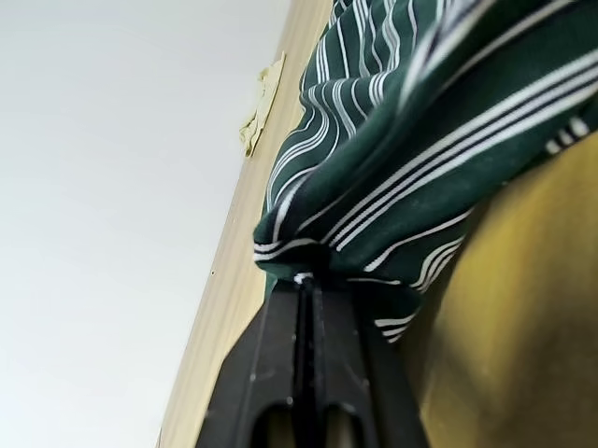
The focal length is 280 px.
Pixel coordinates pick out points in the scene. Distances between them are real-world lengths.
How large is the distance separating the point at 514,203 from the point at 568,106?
0.083ft

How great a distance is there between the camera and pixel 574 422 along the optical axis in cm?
6.5

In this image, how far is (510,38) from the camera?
0.06 meters

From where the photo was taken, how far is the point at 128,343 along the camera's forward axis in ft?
1.96

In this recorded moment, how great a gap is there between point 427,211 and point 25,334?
719mm

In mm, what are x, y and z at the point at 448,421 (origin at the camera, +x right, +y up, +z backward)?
(44, -55, -87)

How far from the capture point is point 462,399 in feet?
0.28

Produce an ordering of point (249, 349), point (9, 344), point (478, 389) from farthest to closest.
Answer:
point (9, 344), point (478, 389), point (249, 349)

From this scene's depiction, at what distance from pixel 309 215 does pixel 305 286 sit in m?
0.02

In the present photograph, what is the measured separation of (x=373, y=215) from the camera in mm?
77

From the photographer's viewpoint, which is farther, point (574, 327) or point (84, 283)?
point (84, 283)

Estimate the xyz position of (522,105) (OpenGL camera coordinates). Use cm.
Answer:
(5.3, 3.3, -6.8)

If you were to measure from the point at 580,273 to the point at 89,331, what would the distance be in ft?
2.35

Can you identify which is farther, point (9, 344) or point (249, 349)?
point (9, 344)

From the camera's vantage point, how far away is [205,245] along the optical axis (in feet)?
2.18

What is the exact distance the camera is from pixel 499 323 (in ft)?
0.27

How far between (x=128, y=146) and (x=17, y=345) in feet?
1.41

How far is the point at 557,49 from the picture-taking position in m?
0.06

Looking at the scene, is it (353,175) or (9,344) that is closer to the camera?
(353,175)

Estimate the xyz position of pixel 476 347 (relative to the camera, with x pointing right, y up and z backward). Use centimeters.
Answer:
(5.2, -3.2, -8.5)

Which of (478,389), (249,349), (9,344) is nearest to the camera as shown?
(249,349)

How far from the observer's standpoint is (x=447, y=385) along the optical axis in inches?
3.49

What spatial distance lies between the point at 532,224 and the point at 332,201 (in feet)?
0.19
